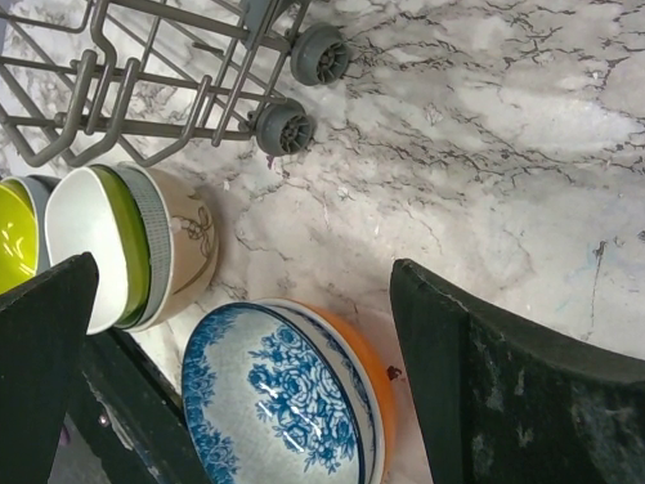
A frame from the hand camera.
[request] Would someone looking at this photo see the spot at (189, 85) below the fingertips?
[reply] No.
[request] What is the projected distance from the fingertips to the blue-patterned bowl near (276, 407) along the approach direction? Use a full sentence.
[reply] Moving straight along its axis, the tool tip reaches the level of the blue-patterned bowl near (276, 407) after 1.9 cm.
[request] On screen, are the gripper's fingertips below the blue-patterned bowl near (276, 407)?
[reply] No.
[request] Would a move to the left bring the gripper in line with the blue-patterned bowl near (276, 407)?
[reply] No
